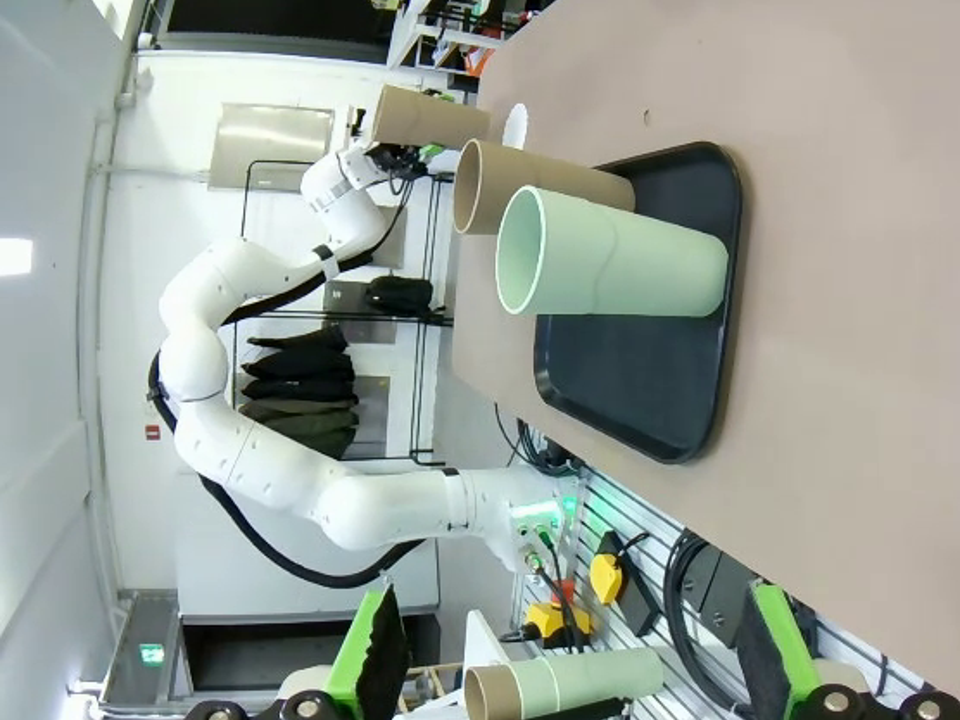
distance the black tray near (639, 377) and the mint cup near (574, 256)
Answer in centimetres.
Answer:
The distance is about 20.5 cm.
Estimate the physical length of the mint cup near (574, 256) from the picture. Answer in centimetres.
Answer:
It comes to about 17.1 cm.
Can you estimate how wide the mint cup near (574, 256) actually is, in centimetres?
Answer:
Something like 7.2 cm.
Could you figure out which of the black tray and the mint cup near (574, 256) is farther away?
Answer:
The black tray, it's more distant.
